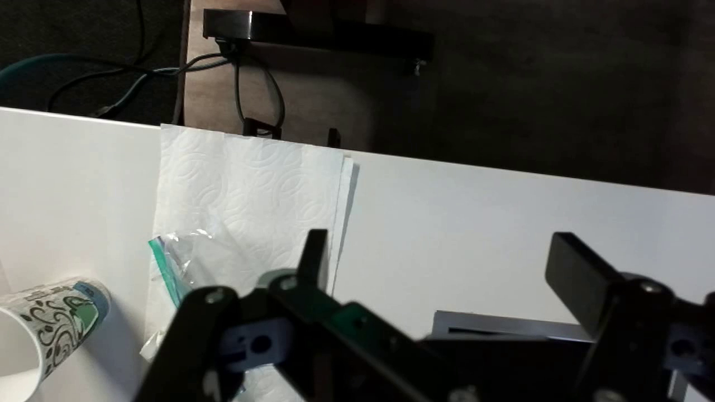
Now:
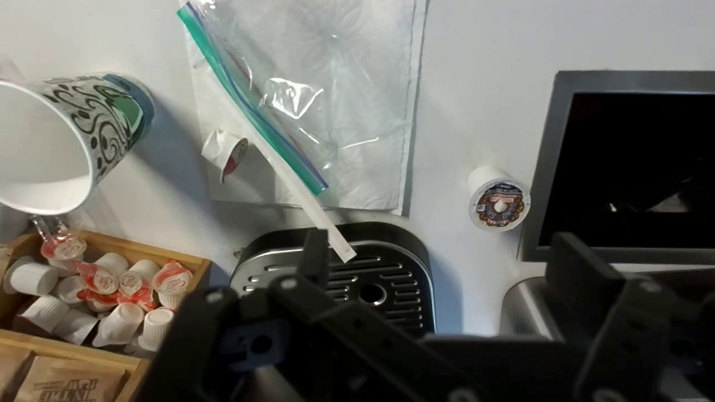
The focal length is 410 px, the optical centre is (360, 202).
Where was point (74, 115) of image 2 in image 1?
[40, 331]
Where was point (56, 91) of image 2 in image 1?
[32, 309]
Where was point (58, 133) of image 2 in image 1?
[19, 334]
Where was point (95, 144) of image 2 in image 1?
[49, 354]
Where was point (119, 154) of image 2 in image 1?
[67, 355]
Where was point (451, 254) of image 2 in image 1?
out of view
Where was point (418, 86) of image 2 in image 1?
hidden
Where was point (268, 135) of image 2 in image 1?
hidden
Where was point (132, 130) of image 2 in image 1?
[84, 333]
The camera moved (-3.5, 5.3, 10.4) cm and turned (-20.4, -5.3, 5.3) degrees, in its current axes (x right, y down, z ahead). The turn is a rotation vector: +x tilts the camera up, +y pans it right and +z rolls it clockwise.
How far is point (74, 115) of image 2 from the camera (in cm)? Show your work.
In image 1: (40, 331)
Lens distortion: small
With the camera's turn undone = (40, 331) rotated by (20.4, 5.3, -5.3) degrees = (117, 202)
Shift in y = 202 - 115 = 87 px
Pixels from centre = 202 - 202 = 0 px
Depth = (focal length * move down - pixels from centre * move ahead) / shift = (410 * 5.3 - 0 * 10.4) / 87 = (2173 - 0) / 87 = 2173 / 87 = 25.0 cm
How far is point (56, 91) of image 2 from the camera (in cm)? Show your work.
In image 1: (32, 309)
Lens distortion: small
With the camera's turn undone = (32, 309) rotated by (20.4, 5.3, -5.3) degrees = (104, 184)
Shift in y = 184 - 91 = 93 px
Pixels from centre = 184 - 202 = -18 px
Depth = (focal length * move down - pixels from centre * move ahead) / shift = (410 * 5.3 - (-18) * 10.4) / 93 = (2173 - (-187.2)) / 93 = 2360.2 / 93 = 25.4 cm
